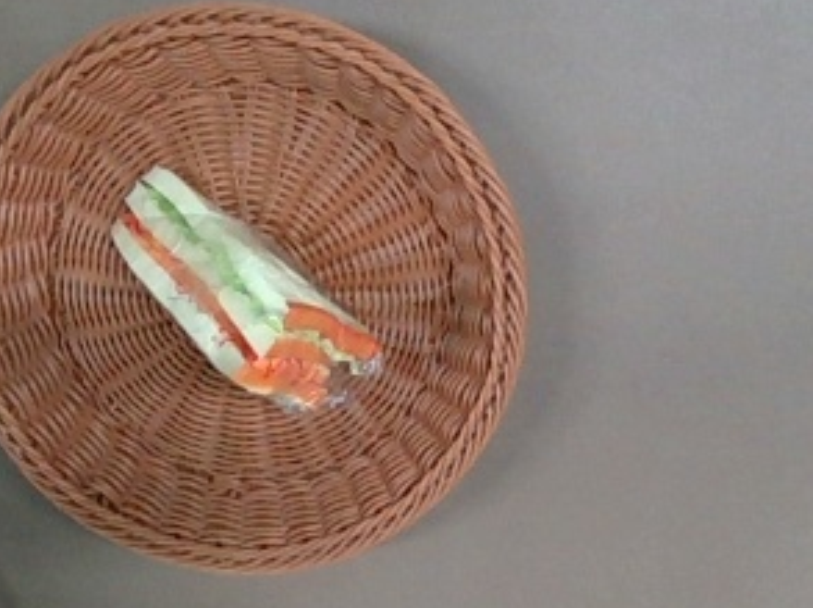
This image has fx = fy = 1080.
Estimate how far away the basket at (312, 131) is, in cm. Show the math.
Physical size ≈ 28.7 cm
Edges: (237, 6), (237, 570)
Apparent size = 570 - 6 = 564 px
Depth = focal length · physical size / apparent size = 1080 · 28.7 / 564 = 55.0 cm
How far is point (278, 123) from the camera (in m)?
0.57
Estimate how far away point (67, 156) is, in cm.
55.8
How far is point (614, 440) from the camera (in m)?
0.62
